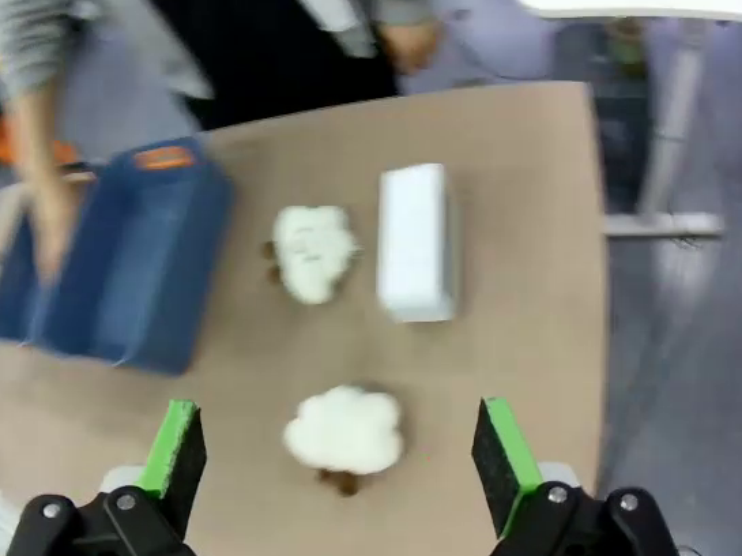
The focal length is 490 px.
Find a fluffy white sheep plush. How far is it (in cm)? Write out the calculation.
Position in the image: (343, 428)
Opposite edges: (339, 471), (351, 386)
Apparent span = √((351 - 339)² + (471 - 386)²) = 86 px
True span ≈ 7.4 cm
Depth = focal length × true span / apparent span = 490 × 7.4 / 86 = 42.2 cm
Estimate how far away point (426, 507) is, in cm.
37.9
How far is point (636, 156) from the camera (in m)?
1.004
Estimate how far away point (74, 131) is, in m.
2.733
